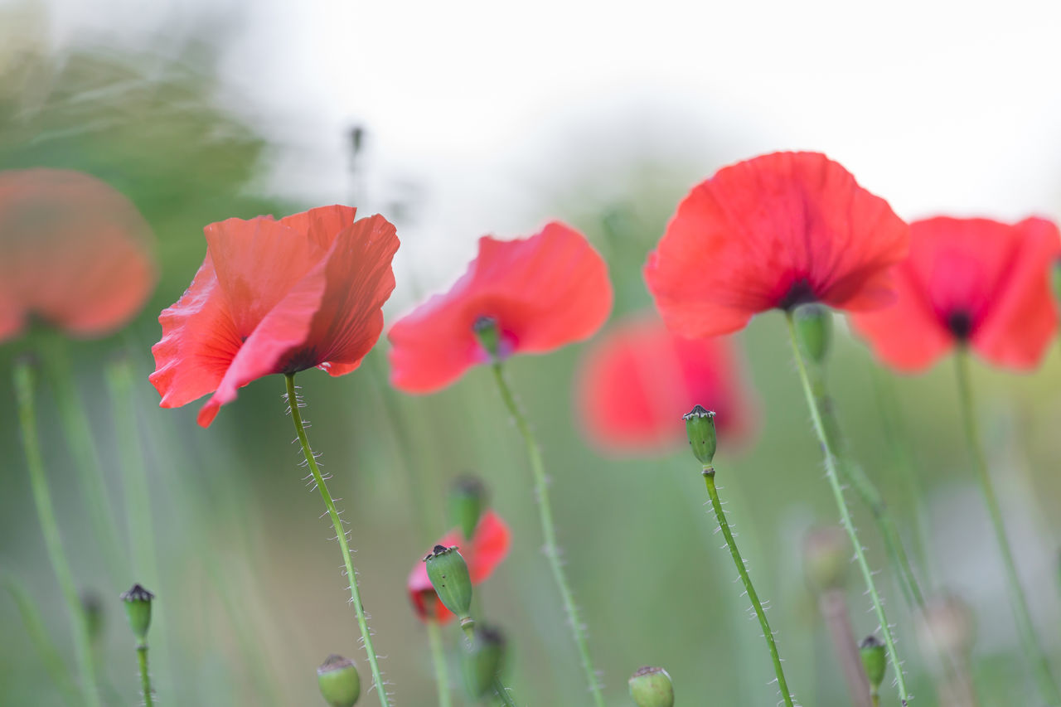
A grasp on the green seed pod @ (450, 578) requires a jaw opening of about 0.9 cm.
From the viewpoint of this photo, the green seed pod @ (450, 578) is 29.6 cm away.
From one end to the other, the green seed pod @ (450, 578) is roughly 1.8 cm.
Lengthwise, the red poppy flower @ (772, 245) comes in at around 6.8 cm.
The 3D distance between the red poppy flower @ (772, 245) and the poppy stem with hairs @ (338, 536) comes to 13.5 cm.
